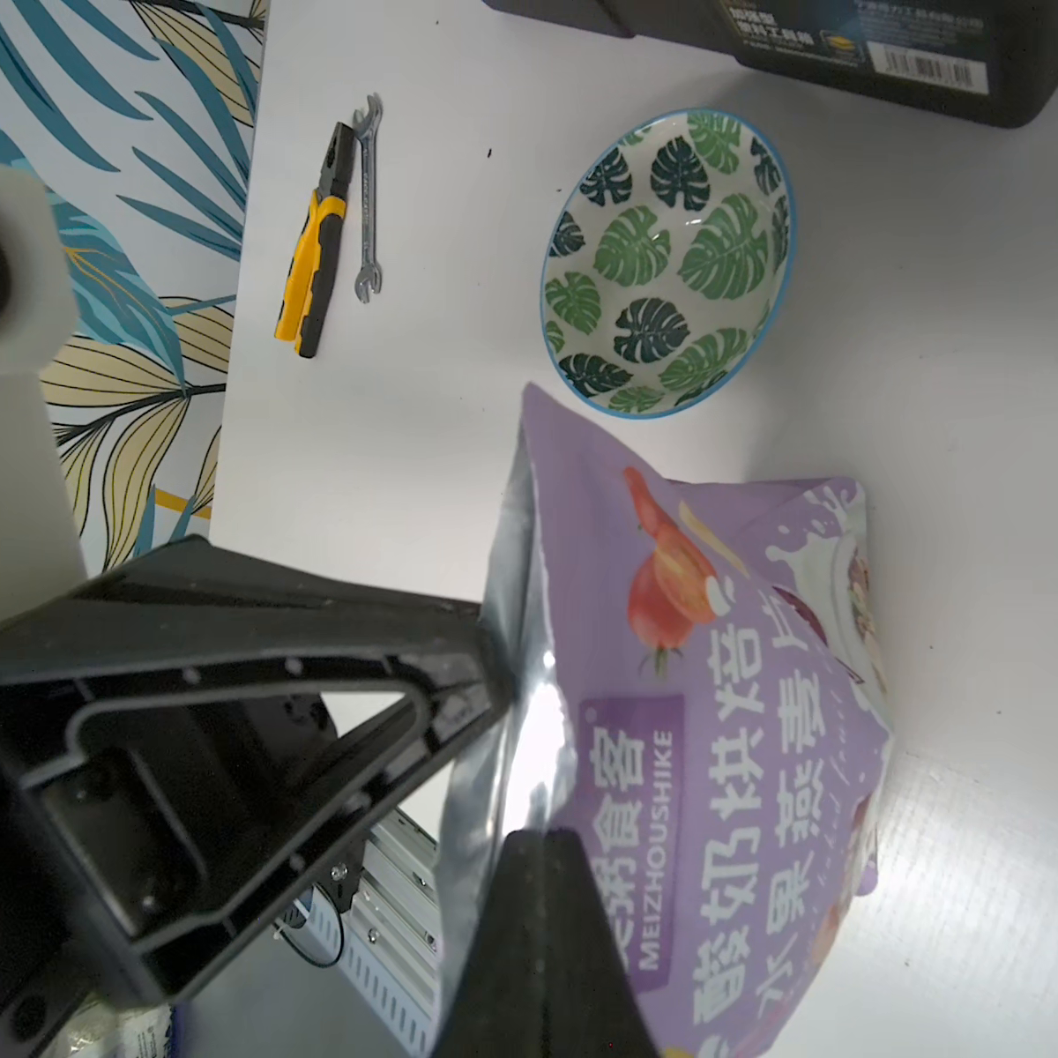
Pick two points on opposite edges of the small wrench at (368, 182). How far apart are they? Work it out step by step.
Real span ≈ 15.6 cm
Edges: (368, 96), (368, 301)
Apparent span = 301 − 96 = 205 px
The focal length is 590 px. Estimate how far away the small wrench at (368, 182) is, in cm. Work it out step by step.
Depth = focal length × real span ÷ apparent span = 590 × 15.6 ÷ 205 = 44.9 cm
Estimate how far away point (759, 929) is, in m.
0.133
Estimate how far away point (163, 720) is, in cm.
10.6
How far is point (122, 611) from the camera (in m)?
0.101
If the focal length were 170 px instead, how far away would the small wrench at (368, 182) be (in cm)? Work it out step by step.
Depth = focal length × real span ÷ apparent span = 170 × 15.6 ÷ 205 = 12.9 cm
